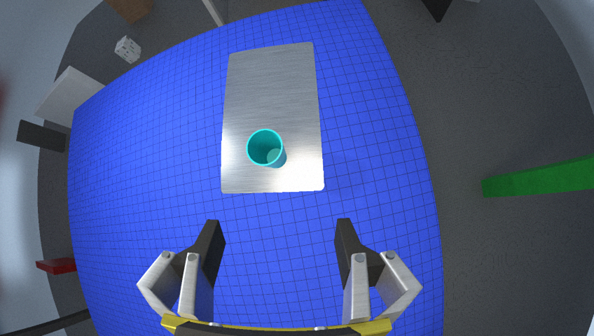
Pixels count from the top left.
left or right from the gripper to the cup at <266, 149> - Left
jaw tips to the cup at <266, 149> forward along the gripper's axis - 37.0cm
